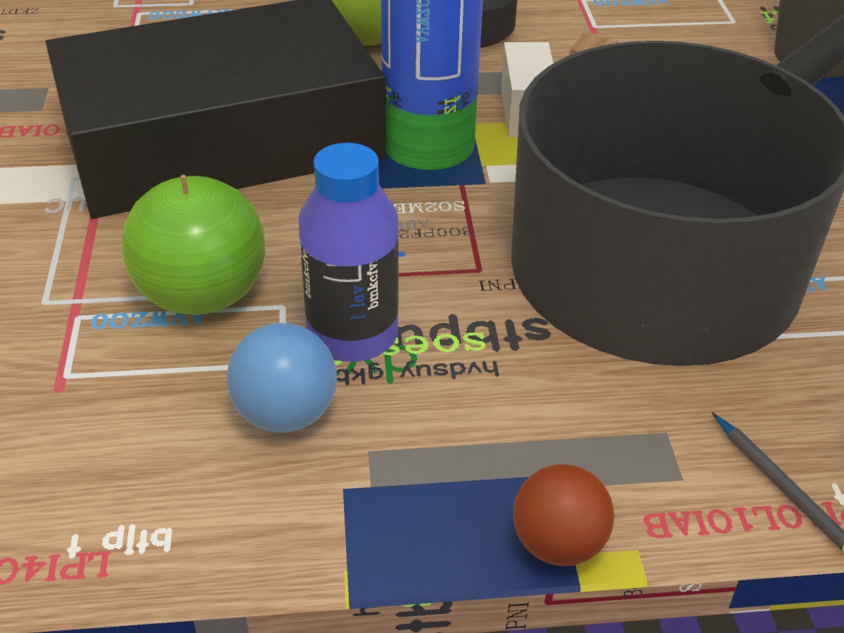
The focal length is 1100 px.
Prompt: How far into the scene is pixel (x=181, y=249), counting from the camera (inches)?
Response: 21.4 inches

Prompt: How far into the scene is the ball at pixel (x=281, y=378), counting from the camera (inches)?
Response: 19.5 inches

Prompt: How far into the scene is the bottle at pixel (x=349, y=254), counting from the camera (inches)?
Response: 20.4 inches

